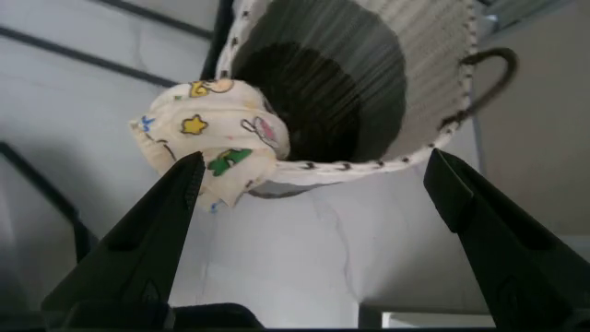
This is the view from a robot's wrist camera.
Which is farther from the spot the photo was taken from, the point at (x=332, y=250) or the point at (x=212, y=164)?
the point at (x=332, y=250)
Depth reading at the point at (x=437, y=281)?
36.4 inches
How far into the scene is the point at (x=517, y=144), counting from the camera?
40.6 inches
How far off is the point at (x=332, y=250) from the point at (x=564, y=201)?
29.2 inches
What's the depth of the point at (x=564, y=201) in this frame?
35.4 inches
